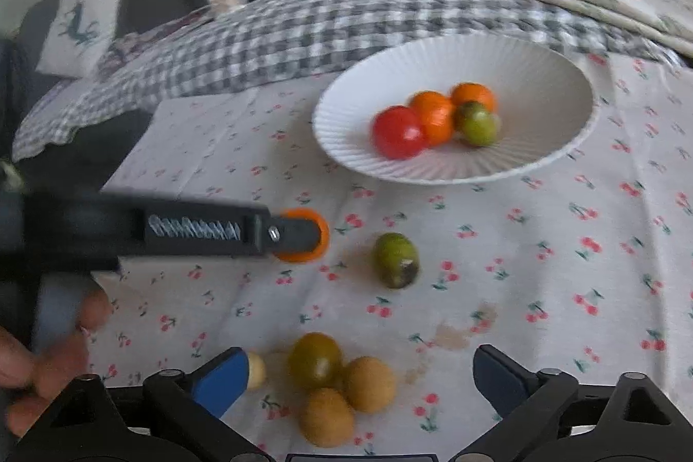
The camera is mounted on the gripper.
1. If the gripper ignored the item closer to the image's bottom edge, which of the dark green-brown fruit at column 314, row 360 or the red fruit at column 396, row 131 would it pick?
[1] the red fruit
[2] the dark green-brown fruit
1
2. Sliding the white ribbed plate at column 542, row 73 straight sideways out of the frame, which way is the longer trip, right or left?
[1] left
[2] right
1
